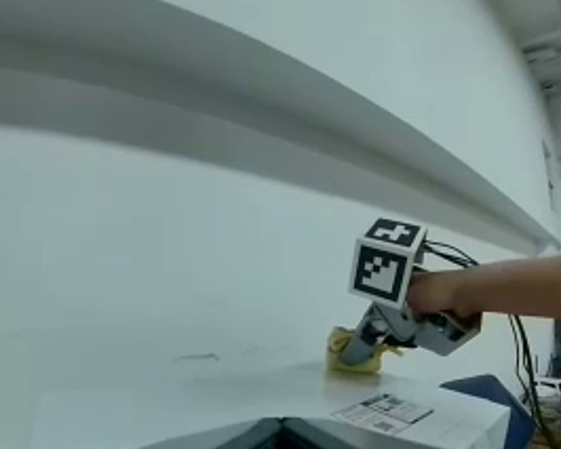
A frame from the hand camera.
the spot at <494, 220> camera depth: 56 inches
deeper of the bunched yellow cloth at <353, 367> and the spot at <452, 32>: The spot at <452, 32>
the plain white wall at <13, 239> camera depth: 15 inches
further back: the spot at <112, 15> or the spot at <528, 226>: The spot at <528, 226>
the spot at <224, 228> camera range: 23 inches
